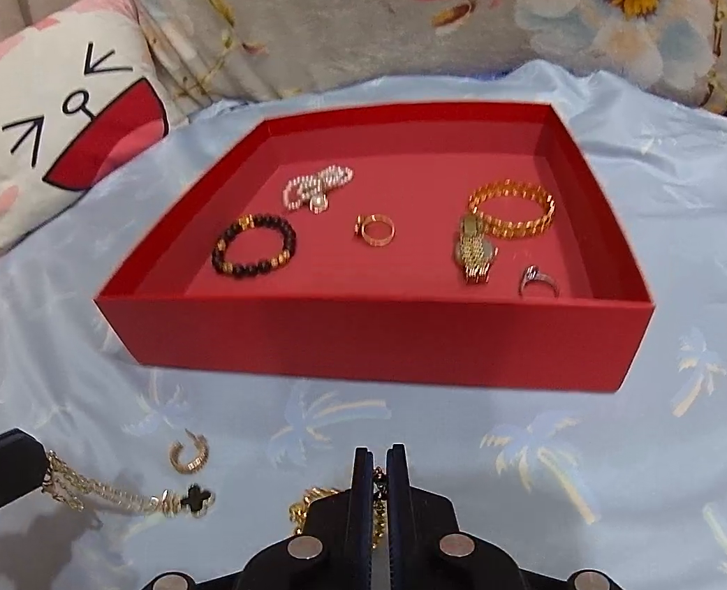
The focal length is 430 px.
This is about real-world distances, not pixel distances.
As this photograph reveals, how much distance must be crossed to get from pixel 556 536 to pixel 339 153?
33.1 centimetres

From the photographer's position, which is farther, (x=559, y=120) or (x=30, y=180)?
(x=30, y=180)

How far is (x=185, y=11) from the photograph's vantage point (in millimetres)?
471

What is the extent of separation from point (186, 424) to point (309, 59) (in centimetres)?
48.5

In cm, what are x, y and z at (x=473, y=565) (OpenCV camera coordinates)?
(2.0, 4.8, 6.5)

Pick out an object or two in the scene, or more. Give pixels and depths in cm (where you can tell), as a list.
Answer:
- gold ear cuff [188, 452]: 16.6 cm
- gold chain bracelet [298, 512]
- black clover charm [197, 501]: 14.8 cm
- red tray [378, 340]: 16.2 cm

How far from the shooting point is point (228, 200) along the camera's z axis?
303mm

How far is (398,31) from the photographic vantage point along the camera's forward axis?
0.442m

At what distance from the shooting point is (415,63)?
471 millimetres

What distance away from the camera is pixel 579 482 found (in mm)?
131

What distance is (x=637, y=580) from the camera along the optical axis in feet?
0.320

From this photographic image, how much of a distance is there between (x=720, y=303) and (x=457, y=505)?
0.190 m

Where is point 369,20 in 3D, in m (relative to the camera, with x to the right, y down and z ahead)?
(0.003, -0.328, 0.439)

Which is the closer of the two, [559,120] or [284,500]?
[284,500]

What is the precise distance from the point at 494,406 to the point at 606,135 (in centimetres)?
28.6

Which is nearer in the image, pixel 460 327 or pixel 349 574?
pixel 349 574

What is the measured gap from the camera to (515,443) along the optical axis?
14.9cm

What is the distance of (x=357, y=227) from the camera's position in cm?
26.8
